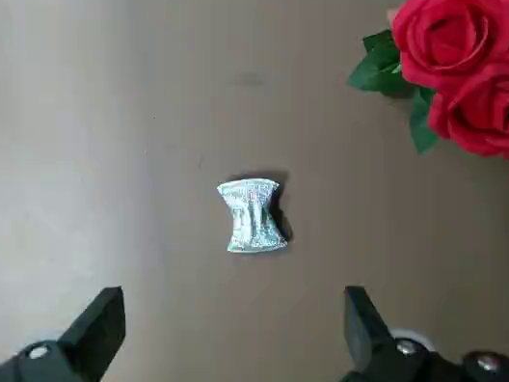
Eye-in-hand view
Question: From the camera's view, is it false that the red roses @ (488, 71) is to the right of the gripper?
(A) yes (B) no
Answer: B

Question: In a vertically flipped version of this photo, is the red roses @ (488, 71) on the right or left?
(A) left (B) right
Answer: B

